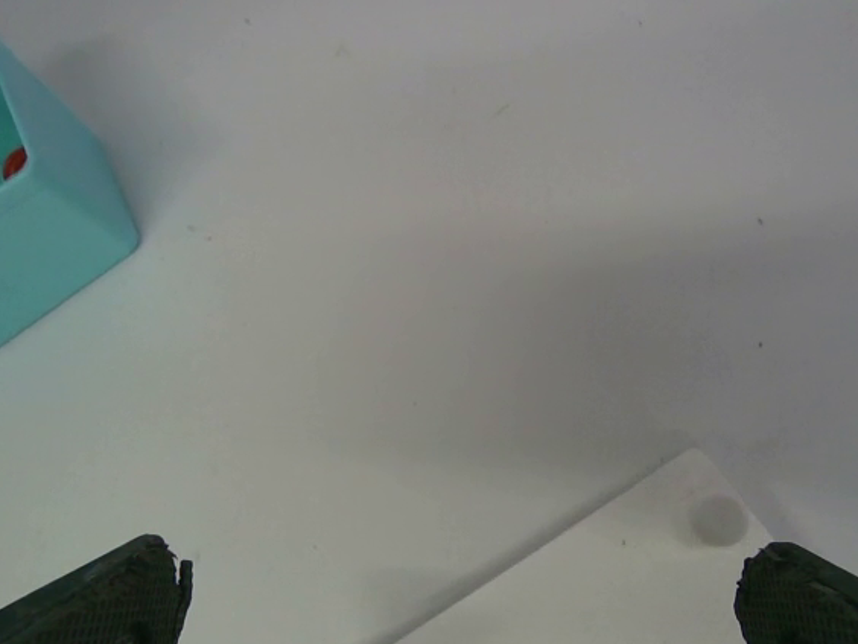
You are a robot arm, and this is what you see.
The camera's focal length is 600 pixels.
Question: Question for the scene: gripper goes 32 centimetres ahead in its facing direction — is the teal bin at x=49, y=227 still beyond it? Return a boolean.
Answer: False

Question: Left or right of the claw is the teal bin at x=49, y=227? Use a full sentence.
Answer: Relative to my fingers, the teal bin at x=49, y=227 is on my left.

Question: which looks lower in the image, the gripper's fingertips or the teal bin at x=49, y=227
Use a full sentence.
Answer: The gripper's fingertips are lower in the image.

